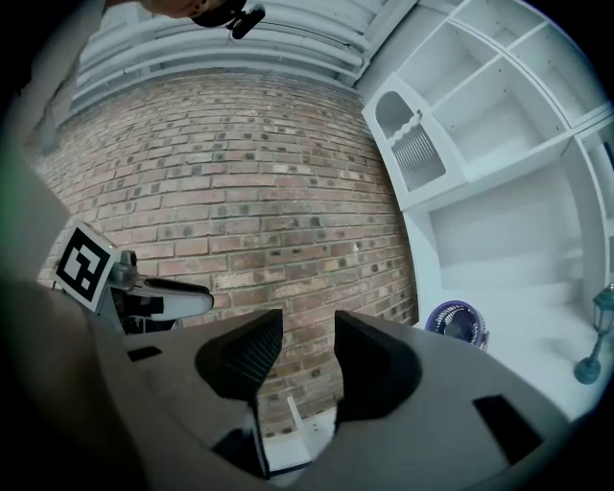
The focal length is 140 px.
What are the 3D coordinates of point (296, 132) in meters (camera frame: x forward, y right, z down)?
(0.622, -0.060, -0.536)

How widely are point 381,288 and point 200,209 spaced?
798 mm

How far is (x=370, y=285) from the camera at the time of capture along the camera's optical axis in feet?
1.966

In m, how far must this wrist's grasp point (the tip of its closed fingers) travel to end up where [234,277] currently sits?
0.396

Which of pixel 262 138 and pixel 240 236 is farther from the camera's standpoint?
pixel 262 138

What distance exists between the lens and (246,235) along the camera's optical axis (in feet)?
1.514

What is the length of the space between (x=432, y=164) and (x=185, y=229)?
0.899 m

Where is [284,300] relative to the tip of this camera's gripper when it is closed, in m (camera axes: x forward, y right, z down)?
(0.358, -0.075, 0.147)

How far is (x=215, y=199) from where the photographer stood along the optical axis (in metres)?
0.444

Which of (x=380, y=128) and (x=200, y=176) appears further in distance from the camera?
(x=380, y=128)

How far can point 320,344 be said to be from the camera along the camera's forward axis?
0.474m

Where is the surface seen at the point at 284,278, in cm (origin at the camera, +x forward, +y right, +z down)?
(48.0, -8.3, 12.7)

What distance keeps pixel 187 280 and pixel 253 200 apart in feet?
1.136

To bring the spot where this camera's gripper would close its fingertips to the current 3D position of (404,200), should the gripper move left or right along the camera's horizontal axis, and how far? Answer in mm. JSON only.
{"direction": "right", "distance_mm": 416}

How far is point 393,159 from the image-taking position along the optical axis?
1.834 feet

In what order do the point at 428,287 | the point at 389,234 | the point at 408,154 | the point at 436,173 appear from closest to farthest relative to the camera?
the point at 436,173
the point at 408,154
the point at 428,287
the point at 389,234

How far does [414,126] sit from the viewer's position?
1.368ft

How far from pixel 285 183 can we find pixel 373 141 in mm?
763

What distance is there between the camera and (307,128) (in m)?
0.652

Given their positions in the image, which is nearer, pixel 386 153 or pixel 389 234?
pixel 386 153

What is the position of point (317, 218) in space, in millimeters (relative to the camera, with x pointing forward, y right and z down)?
(567, 32, -91)

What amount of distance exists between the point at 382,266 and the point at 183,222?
82.2cm

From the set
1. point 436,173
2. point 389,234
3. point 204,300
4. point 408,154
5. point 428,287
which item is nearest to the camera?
point 204,300

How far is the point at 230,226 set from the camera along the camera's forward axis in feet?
1.472

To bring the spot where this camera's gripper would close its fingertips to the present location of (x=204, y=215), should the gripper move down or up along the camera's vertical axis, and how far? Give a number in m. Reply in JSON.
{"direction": "up", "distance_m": 0.140}

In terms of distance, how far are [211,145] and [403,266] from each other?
107.5cm

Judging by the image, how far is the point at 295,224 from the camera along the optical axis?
20.86 inches
